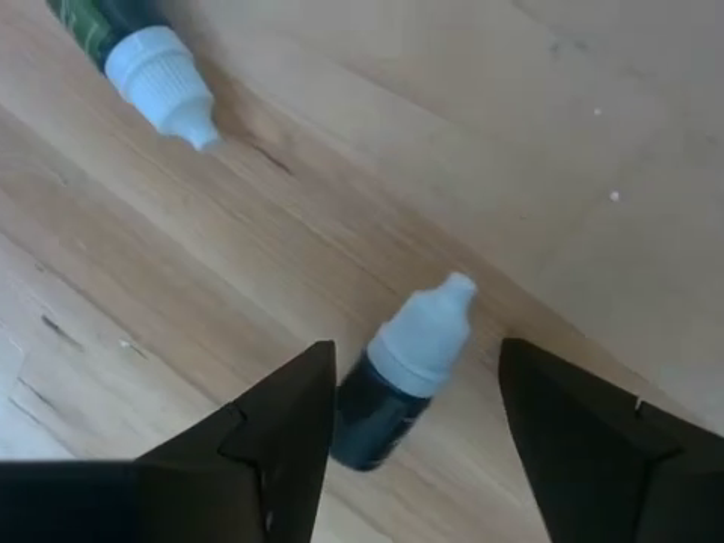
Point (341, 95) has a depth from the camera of 111 millimetres.
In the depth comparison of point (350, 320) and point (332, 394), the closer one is point (332, 394).
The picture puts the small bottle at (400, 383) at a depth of 107 millimetres.
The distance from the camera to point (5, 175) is 149 millimetres.
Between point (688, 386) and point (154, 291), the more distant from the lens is point (154, 291).
